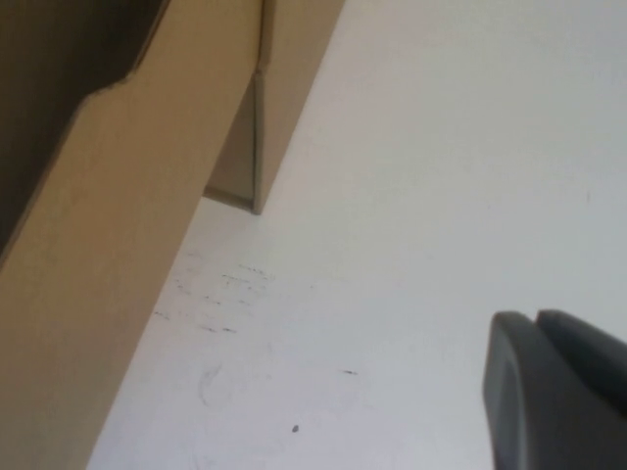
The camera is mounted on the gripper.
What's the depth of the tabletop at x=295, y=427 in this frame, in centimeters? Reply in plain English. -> From the lens, the tabletop at x=295, y=427 is about 34.8 centimeters away.
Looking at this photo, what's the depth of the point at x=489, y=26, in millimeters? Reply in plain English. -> The estimated depth of the point at x=489, y=26 from the camera is 500 millimeters.
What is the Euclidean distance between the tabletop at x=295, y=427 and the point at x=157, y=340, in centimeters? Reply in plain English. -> Going straight from the tabletop at x=295, y=427 to the point at x=157, y=340 covers 10.0 centimeters.
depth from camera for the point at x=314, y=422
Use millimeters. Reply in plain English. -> The z-distance from the camera to the point at x=314, y=422 is 350 millimeters.
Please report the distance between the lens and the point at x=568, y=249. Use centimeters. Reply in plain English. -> Relative to the camera, the point at x=568, y=249 sits at a depth of 41.2 centimeters.
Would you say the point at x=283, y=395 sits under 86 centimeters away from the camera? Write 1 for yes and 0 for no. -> 1
